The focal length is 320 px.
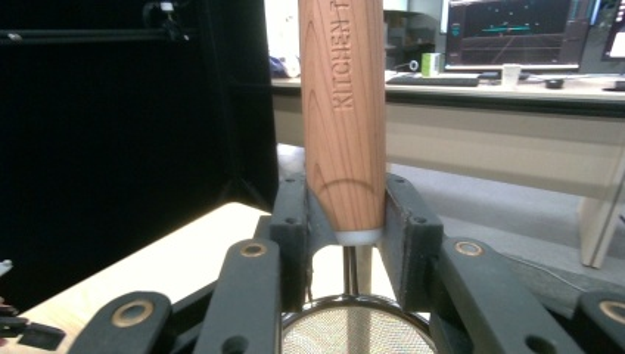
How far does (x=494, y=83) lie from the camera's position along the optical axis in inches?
53.79

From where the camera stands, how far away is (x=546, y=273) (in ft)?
4.232

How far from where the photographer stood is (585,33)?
1332mm

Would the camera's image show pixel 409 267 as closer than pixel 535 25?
Yes

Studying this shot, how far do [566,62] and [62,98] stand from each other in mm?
1935

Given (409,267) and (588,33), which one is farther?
(588,33)

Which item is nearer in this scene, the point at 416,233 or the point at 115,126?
the point at 416,233

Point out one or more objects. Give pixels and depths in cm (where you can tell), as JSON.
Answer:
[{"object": "handle", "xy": [344, 111], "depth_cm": 8.9}, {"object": "mesh bowl", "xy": [354, 332]}]

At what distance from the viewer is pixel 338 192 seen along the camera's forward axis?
93mm

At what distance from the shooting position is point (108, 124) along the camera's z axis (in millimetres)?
1056

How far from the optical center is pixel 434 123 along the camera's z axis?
138.6 cm

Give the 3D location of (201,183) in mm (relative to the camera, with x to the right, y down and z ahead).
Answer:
(-477, 30, 1380)

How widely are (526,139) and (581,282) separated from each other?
1.951ft

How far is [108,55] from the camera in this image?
102.3cm

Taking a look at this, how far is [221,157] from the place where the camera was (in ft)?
4.590

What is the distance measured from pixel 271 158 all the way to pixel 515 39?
48.94 inches

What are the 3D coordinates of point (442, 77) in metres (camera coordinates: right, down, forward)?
(0.598, -0.453, 1.457)

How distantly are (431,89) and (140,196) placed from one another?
121.8cm
